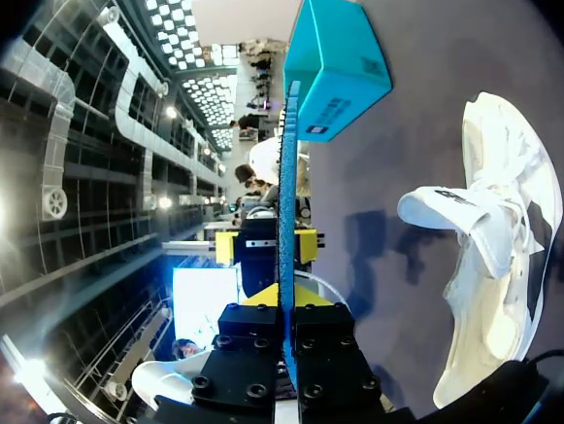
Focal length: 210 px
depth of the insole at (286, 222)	9.4 cm.
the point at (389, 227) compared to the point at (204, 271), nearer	The point at (389, 227).
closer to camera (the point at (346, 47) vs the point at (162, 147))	The point at (346, 47).
